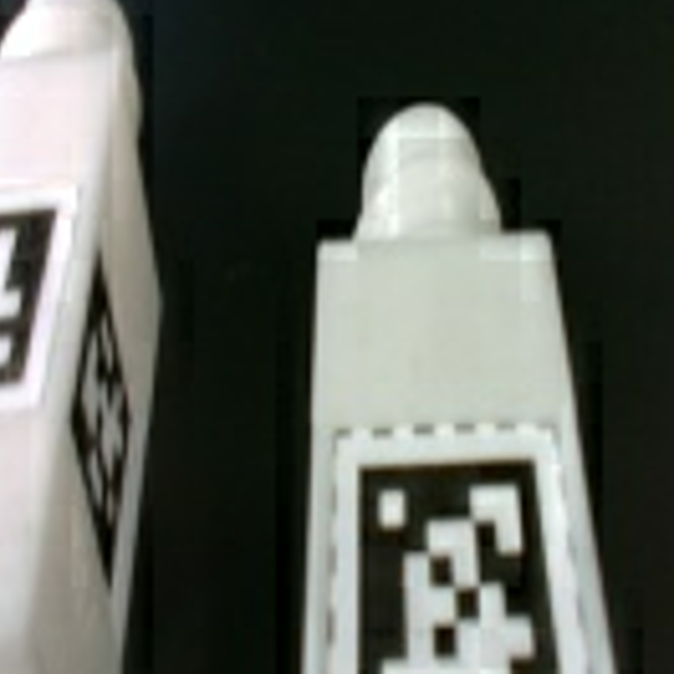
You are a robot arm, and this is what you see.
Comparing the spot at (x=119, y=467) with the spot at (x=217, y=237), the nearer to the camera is the spot at (x=119, y=467).
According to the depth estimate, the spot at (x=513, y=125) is one hundred sixty-eight millimetres from the camera.
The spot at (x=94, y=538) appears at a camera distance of one hundred five millimetres.
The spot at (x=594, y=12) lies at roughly one hundred eighty-five millimetres from the camera.
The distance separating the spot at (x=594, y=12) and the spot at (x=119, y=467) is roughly one hundred twenty-four millimetres.
